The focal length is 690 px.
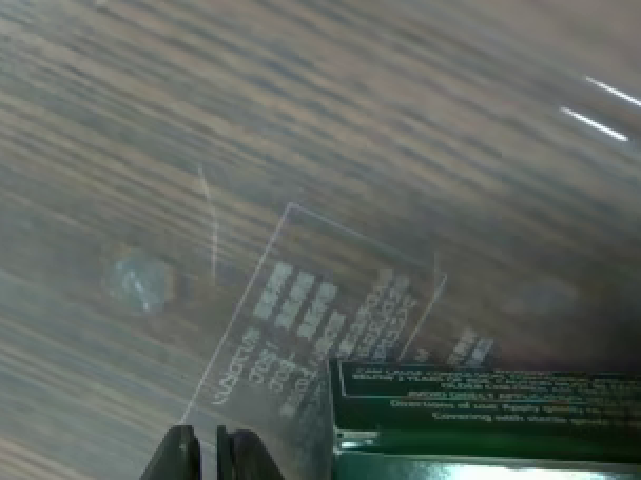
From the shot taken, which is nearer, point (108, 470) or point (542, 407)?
point (542, 407)

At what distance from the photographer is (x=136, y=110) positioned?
0.11 meters

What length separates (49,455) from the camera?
0.13m

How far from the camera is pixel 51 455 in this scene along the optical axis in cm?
13.0

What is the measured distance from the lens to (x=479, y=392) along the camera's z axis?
11.4 centimetres

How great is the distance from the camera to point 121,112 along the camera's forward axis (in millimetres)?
111

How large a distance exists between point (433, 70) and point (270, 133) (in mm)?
28

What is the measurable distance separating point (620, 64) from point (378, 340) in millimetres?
59

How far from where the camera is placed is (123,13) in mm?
106

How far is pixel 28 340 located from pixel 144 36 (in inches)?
2.37

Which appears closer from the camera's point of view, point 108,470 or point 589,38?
point 589,38

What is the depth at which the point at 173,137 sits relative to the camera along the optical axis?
113mm

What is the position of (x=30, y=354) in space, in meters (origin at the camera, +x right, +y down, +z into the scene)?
(-0.055, 0.022, 0.124)

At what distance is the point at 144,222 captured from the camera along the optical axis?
11.7 centimetres

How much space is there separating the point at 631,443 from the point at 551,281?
3.0cm

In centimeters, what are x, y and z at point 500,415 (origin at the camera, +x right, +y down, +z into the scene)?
(2.6, 2.6, 10.6)

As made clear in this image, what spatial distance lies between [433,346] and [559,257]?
0.085ft

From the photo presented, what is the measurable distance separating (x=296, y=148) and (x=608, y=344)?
6.4 cm

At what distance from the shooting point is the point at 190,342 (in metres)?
0.12

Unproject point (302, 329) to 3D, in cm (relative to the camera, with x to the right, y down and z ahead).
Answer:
(-0.4, 1.6, 12.4)
